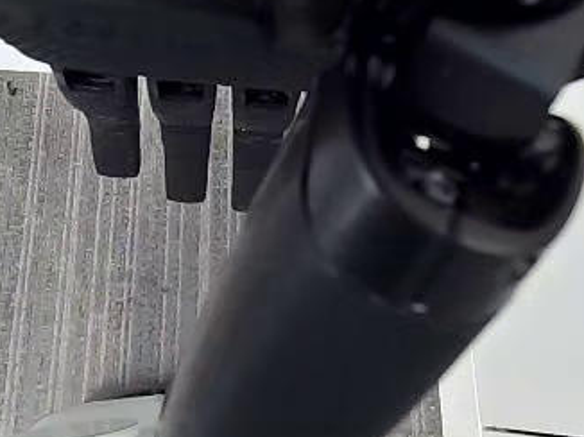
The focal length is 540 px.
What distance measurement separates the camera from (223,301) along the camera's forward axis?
6.3 centimetres

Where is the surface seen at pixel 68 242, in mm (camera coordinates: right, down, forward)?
(-246, 26, 593)

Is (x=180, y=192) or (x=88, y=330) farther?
(x=88, y=330)

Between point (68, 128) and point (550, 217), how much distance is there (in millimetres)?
641

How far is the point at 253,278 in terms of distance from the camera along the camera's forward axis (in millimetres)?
58

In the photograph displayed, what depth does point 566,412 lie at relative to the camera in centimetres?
40.9

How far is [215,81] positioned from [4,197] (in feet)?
1.971

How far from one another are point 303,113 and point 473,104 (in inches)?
0.69

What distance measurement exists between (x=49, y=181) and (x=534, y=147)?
626 millimetres

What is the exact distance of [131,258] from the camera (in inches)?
23.51

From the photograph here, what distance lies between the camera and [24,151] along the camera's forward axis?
0.609 meters

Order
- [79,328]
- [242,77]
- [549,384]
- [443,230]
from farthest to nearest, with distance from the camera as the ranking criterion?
[79,328] > [549,384] > [242,77] > [443,230]

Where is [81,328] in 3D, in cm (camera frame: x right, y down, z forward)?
(-22.5, 11.8, 57.7)

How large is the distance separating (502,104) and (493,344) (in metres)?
0.518

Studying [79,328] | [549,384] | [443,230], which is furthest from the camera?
[79,328]

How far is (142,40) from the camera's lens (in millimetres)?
65

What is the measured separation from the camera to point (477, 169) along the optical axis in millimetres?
54

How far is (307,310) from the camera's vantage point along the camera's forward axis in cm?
5.5

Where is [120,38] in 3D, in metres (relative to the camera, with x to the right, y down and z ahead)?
(-0.020, -0.022, 0.064)

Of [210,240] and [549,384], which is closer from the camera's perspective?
[549,384]

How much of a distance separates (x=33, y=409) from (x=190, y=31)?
599 millimetres

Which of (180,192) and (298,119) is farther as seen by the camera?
(180,192)

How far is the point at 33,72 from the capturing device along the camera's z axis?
2.067 feet
